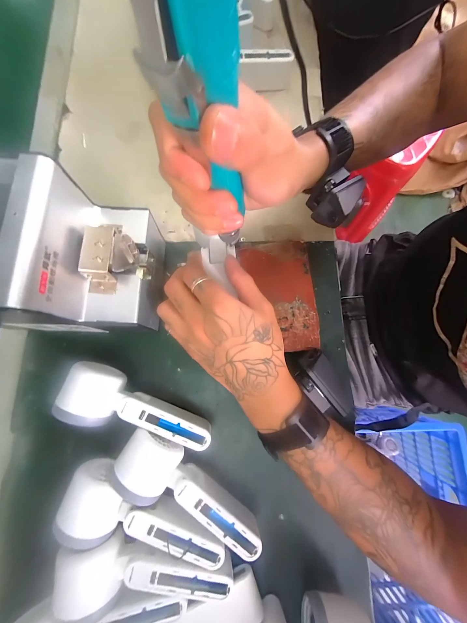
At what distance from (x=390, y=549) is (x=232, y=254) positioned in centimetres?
30.4

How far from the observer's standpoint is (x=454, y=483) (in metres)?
0.59

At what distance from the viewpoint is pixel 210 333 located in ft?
0.68

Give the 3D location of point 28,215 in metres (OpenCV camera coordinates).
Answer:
(-0.152, -0.071, 0.174)

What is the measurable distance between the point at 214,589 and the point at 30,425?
0.850 feet

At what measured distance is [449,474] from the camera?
0.60m

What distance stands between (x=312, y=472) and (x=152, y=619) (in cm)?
20.1

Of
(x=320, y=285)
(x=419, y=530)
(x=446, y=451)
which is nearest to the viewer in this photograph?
(x=419, y=530)

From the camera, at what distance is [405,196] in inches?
45.04

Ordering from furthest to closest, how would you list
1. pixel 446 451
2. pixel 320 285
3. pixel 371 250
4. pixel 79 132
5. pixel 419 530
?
pixel 446 451, pixel 371 250, pixel 79 132, pixel 320 285, pixel 419 530

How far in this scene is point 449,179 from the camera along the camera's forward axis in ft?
3.60

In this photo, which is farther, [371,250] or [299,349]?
[371,250]

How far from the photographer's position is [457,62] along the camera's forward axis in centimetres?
22.4

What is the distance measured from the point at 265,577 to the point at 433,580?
162 mm

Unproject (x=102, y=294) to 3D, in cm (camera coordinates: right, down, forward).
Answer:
(-12.8, -1.7, 23.0)

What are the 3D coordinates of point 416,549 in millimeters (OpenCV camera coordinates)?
(154, 201, 198)

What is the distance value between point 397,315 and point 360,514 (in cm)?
25.9

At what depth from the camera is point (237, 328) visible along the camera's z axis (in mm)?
204

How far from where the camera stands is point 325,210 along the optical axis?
0.23 metres

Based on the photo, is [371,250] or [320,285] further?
[371,250]

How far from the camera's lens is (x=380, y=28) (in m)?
0.38

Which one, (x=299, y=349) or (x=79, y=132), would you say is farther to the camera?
(x=79, y=132)

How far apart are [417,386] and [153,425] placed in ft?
1.26
